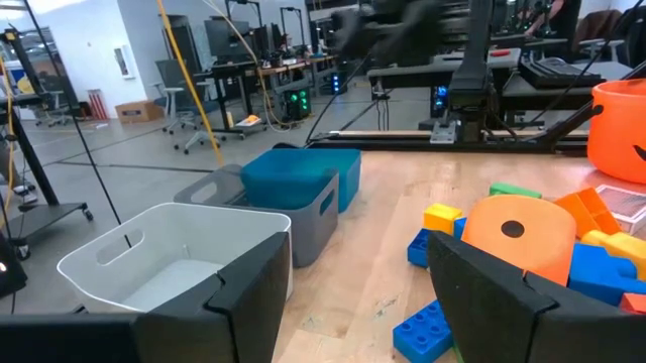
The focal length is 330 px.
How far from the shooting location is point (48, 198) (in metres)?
2.58

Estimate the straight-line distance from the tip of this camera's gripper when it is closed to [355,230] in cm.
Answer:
35.4

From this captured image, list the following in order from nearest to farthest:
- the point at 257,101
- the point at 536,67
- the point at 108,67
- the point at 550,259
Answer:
the point at 550,259, the point at 536,67, the point at 257,101, the point at 108,67

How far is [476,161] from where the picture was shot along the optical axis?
643 mm

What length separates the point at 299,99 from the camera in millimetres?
4893

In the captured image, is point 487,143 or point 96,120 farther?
point 96,120

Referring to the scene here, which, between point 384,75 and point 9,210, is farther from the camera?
point 9,210

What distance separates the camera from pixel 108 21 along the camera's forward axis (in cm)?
531.2

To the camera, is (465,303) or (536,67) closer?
(465,303)

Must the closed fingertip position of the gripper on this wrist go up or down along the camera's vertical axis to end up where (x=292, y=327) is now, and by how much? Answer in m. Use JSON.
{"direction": "down", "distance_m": 0.116}

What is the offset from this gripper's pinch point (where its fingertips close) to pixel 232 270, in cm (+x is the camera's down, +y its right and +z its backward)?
(0.1, -3.2, 3.4)

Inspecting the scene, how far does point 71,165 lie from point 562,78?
4.95 meters

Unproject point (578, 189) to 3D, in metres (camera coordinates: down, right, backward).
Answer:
(0.007, 0.390, -0.498)

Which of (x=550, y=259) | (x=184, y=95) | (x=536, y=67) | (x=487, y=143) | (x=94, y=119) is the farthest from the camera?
(x=94, y=119)

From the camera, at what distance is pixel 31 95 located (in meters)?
2.13

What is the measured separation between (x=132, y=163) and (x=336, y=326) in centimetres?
416.7

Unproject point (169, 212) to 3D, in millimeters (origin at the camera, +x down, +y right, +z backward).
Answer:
(34, -192, -400)

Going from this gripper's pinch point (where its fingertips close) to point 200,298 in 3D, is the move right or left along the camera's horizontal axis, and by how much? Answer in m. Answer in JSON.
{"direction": "left", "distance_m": 0.034}

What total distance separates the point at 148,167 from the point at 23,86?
4.989 ft

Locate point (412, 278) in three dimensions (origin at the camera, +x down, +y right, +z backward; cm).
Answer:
(10.2, 9.4, -35.4)

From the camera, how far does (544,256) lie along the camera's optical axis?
0.808 feet

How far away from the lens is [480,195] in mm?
516

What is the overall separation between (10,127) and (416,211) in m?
2.75

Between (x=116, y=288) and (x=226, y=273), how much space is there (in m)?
0.35

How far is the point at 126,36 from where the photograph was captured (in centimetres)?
536.0

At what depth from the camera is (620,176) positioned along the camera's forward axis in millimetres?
500

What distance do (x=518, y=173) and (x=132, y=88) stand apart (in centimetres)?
664.9
